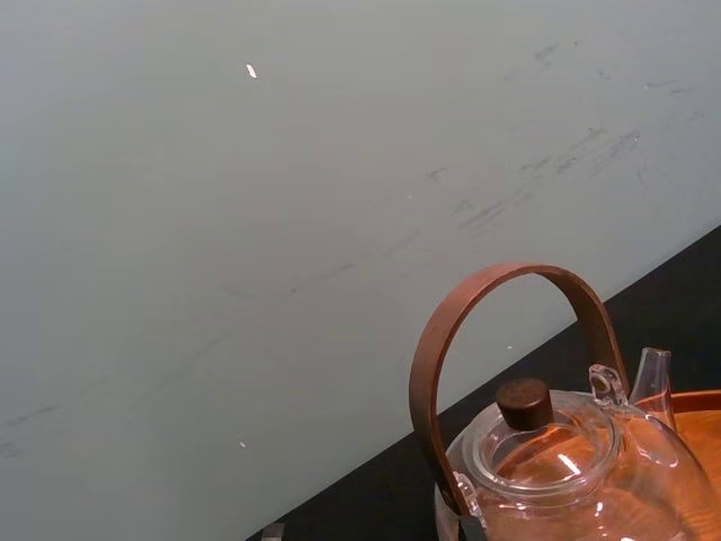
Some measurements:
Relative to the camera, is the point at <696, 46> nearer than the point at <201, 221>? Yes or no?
no
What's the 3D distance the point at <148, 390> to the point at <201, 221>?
about 159 millimeters
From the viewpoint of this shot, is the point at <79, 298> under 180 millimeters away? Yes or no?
no
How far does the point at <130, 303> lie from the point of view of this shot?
about 379 millimeters
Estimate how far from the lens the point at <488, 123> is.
about 431 millimeters
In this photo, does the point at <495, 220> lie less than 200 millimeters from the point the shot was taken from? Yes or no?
no
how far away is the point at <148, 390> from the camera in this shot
about 395 millimeters
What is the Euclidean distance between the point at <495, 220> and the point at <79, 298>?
about 386 millimeters
